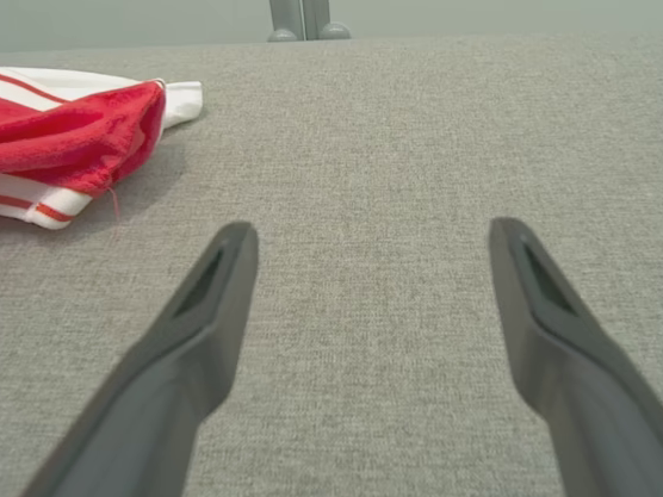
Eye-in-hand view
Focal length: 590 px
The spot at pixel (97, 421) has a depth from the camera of 73 mm.
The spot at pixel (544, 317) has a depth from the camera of 87 mm.
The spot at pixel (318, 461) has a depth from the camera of 166 mm.
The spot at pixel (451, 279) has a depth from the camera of 206 mm.
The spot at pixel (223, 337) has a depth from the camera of 90 mm.
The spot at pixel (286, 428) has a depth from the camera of 172 mm.
